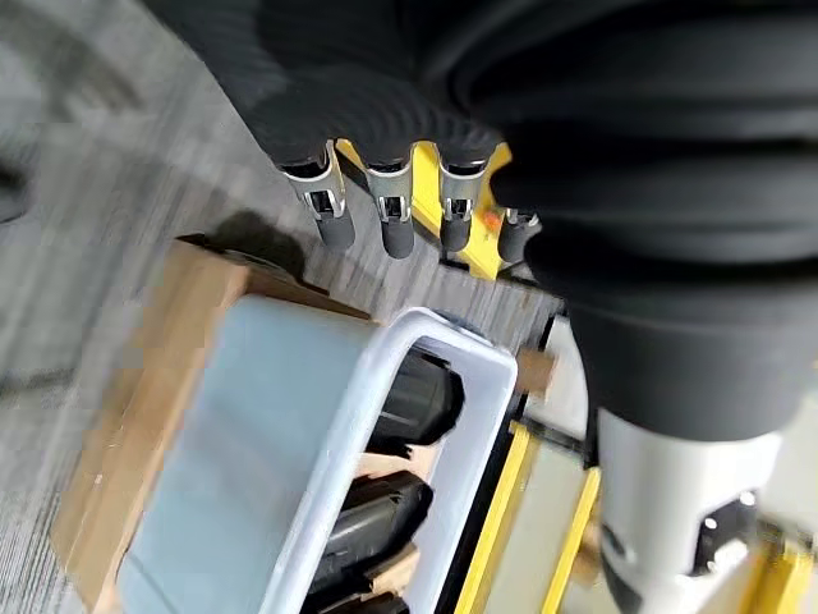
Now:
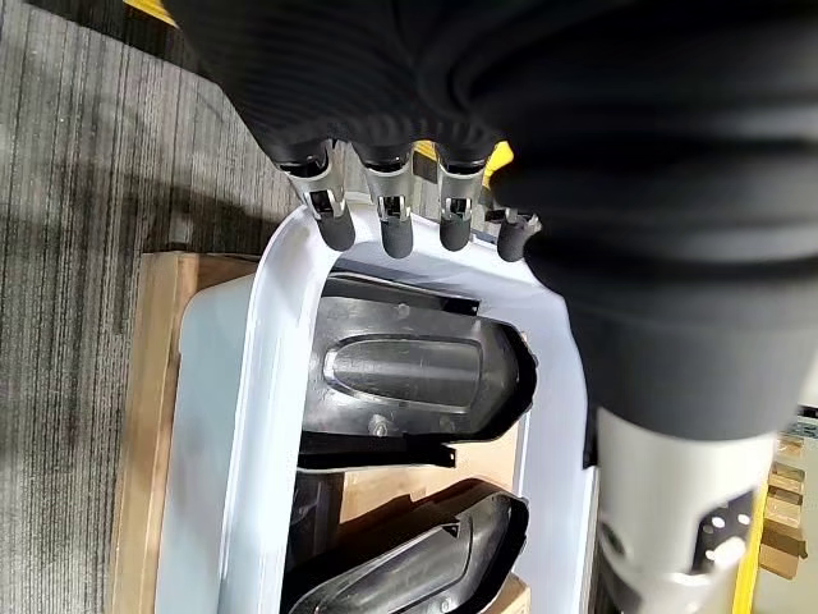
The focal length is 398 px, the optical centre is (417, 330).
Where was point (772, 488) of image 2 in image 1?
hidden
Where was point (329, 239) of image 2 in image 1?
on the gripper
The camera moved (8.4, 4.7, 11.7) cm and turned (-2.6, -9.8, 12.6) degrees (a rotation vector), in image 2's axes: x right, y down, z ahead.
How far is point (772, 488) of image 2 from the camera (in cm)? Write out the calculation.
Match in image 1: hidden, so can't triangulate
Estimated depth ≈ 135.3 cm
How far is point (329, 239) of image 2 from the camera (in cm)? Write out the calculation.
Match in image 1: it moves with the camera, so can't triangulate
Estimated depth ≈ 16.9 cm
